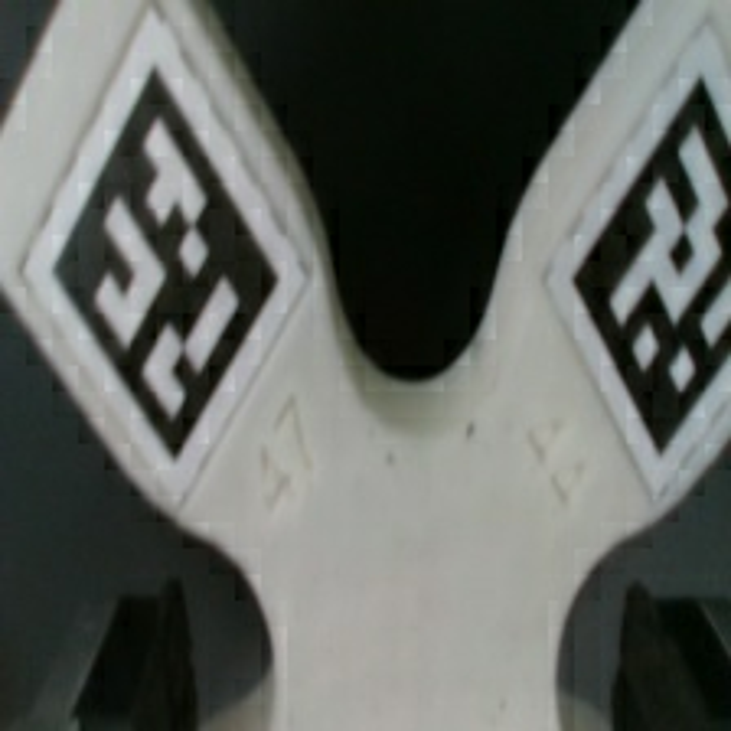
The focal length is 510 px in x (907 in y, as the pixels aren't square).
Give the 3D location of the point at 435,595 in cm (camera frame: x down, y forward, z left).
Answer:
(1.8, 7.0, -0.9)

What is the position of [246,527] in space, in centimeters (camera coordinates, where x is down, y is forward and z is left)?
(1.2, 6.8, 1.6)

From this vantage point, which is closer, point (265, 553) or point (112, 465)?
point (265, 553)

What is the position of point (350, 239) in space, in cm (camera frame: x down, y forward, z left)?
(-1.3, 10.0, 0.4)

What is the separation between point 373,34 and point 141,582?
81mm

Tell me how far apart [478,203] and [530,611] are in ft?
0.149

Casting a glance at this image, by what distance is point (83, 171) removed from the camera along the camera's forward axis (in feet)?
0.200

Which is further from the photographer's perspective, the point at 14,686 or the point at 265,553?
the point at 14,686

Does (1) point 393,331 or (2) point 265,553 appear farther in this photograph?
(1) point 393,331

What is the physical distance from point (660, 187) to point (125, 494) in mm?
102

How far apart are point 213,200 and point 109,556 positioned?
0.234 ft

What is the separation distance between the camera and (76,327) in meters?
0.064

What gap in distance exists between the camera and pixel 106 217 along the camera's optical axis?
0.203 ft

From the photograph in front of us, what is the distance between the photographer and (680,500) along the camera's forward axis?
0.112 meters

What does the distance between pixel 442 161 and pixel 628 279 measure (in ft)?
0.135

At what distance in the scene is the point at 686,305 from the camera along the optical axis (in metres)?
0.064

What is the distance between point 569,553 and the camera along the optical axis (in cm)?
6.9

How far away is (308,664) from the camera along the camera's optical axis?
7.1cm

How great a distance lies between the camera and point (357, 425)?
0.066 metres

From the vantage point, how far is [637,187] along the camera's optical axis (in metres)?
0.061
